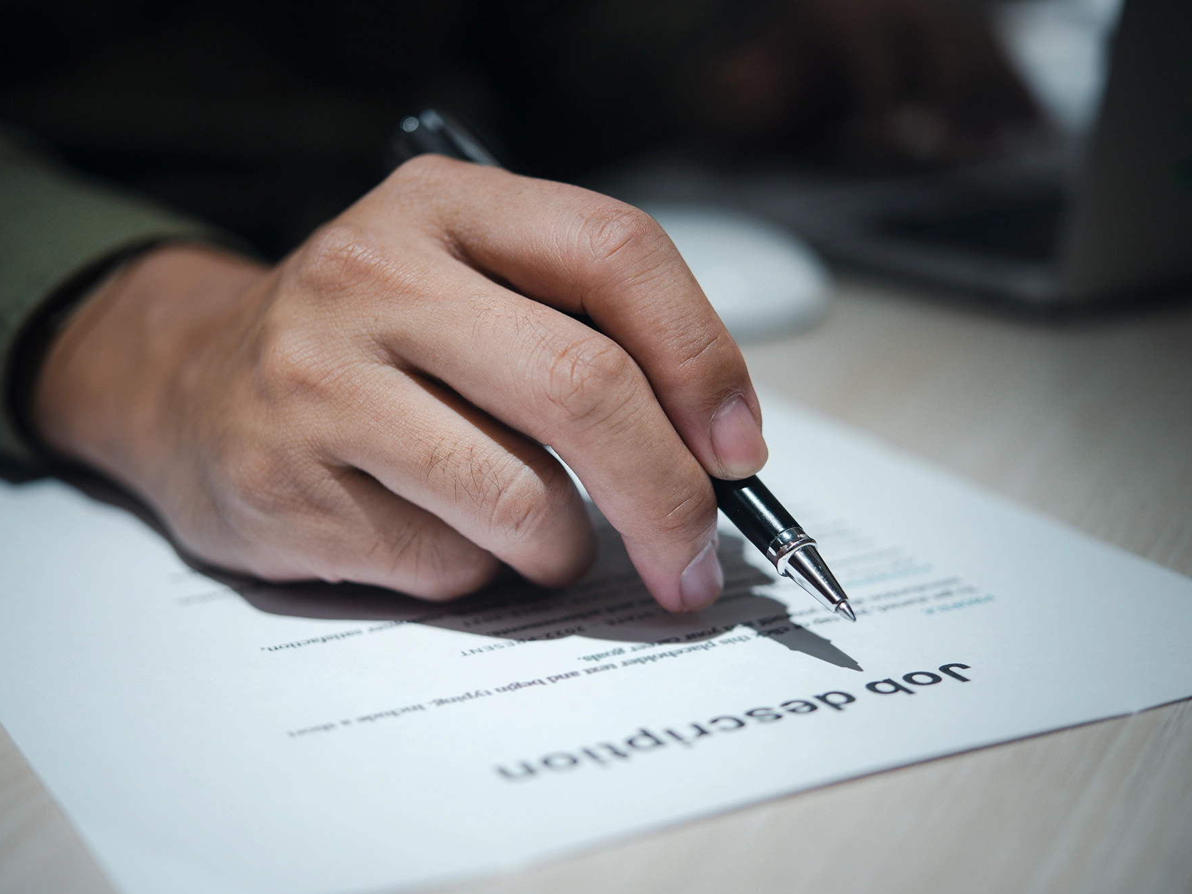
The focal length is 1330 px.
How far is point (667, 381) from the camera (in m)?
0.236
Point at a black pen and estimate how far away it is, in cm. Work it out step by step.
Pixel: (727, 493)
Edge pixels: (417, 118), (849, 616)
Span in the image = √((849 - 417)² + (616 - 118)²) = 659 px
Real span ≈ 12.0 cm
Distance from the camera = focal length · real span / span in the image = 1330 · 12.0 / 659 = 24.2 cm
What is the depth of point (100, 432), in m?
0.305
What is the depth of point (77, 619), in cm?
24.8
